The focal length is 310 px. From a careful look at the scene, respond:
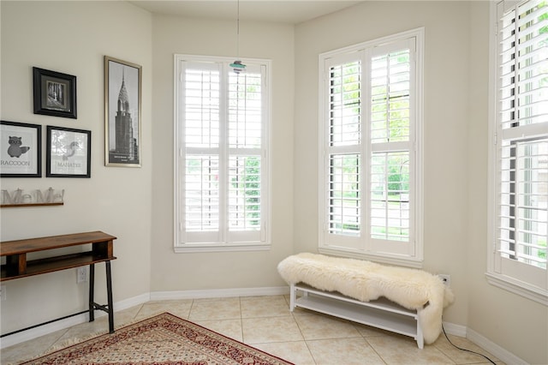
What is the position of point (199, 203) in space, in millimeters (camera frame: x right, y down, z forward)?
(-785, 222, 3305)

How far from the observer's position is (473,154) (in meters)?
2.49

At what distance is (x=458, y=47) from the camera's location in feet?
8.39

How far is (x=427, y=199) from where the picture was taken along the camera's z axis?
270 cm

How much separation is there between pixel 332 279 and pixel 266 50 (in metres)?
2.50

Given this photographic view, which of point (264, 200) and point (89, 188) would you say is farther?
point (264, 200)

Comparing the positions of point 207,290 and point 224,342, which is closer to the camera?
point 224,342

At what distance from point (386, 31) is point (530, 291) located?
7.76ft

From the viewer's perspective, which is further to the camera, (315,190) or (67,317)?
(315,190)

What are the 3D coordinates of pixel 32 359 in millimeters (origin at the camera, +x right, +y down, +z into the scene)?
(-1694, 1243, 2191)

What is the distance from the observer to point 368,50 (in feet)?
9.78

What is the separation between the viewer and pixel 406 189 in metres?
2.77

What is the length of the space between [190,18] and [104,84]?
1164 millimetres

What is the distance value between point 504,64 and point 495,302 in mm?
1708

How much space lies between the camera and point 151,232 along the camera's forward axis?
10.9 ft

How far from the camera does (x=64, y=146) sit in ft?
8.75

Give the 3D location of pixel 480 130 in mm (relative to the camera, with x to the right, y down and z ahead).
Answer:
(1605, -402, 2420)

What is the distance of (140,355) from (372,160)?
8.18 ft

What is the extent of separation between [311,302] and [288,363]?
0.88m

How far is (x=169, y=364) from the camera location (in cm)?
215

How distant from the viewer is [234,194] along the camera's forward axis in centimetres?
337
